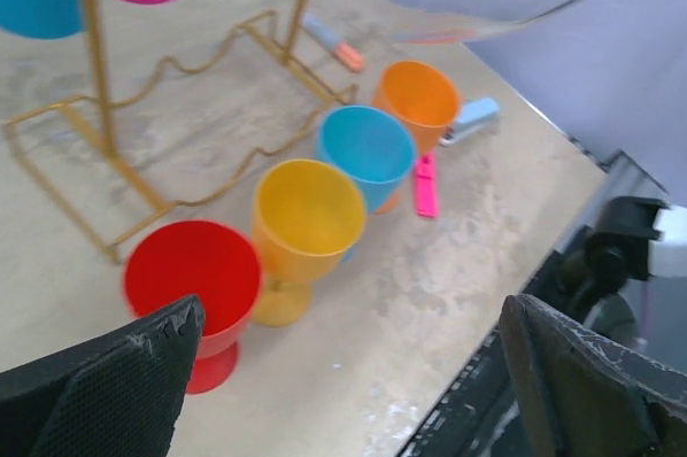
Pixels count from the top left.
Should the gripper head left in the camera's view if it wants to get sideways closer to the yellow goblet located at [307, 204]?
yes
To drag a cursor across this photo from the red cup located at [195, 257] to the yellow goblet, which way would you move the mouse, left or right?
right
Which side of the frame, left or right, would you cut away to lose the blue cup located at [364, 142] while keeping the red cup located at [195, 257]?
right
